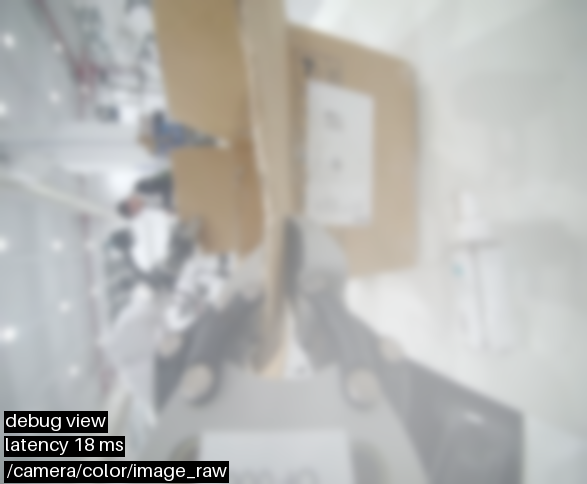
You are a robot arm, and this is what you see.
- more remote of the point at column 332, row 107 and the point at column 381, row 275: the point at column 381, row 275
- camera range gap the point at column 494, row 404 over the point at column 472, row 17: 29.8 cm
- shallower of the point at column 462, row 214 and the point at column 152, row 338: the point at column 462, row 214
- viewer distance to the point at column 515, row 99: 15.9 cm
